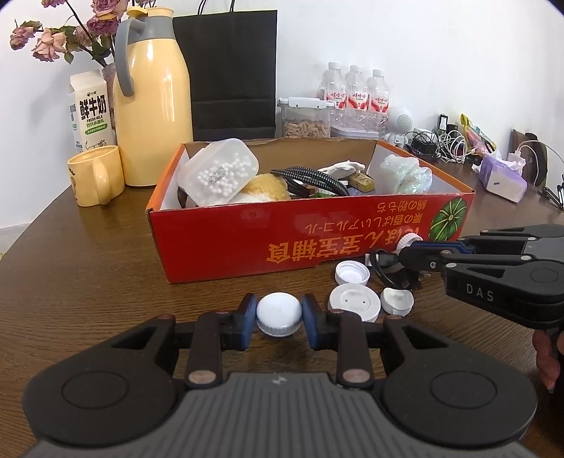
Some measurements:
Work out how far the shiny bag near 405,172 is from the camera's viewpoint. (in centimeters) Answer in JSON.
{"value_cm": 24.6}
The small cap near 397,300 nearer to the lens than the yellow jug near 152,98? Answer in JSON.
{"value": true}
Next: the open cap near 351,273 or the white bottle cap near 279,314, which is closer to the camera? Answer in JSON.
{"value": "white bottle cap"}
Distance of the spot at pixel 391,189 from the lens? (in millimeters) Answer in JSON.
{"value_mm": 254}
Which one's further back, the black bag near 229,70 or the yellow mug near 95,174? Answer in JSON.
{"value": "black bag"}
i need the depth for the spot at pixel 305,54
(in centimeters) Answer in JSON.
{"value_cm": 54.4}
